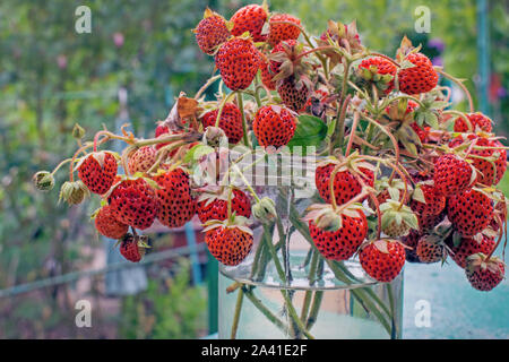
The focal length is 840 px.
> Can the hand, opened 7 in, get around the clear glass at (303, 291)? Write 1 for yes and 0 for no.
1
> Would a 1.8 in slot accommodate the red strawberry at (341, 236) widthwise? Write 1 for yes and 0 for no.
1
